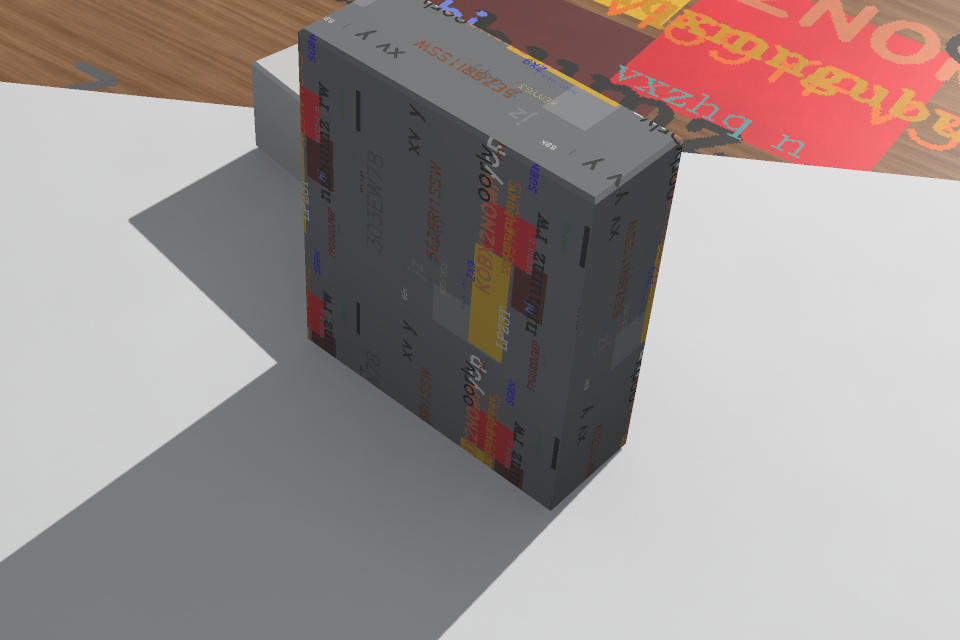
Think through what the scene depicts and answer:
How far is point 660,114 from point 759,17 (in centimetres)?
6.2

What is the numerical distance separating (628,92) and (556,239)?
0.553 feet

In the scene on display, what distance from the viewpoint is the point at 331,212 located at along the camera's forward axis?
306mm

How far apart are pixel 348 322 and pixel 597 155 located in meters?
0.086

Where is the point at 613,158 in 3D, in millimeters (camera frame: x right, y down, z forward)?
(23, -28, 258)

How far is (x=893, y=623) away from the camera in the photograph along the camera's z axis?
0.961 feet

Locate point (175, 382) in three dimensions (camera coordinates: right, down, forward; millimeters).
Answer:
(-67, 14, 328)

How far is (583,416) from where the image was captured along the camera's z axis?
29.4cm

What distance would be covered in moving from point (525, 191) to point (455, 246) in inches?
1.06

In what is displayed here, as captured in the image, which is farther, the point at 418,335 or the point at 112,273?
the point at 112,273

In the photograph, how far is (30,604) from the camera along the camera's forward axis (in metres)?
0.285

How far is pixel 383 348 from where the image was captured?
1.046 feet

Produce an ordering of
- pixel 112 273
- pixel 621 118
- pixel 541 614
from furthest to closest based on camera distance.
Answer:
pixel 112 273 → pixel 541 614 → pixel 621 118

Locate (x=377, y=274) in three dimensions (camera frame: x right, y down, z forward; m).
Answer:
(-0.021, -0.009, 0.306)

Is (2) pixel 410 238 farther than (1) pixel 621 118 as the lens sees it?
Yes

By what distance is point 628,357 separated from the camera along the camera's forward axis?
297 millimetres

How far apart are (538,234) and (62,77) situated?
0.199m

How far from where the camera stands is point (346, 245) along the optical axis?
308 mm

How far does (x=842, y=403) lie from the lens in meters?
0.335

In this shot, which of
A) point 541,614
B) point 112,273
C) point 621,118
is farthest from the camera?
point 112,273

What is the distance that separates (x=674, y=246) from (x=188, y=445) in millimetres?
131

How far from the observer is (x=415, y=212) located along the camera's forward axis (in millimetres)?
286
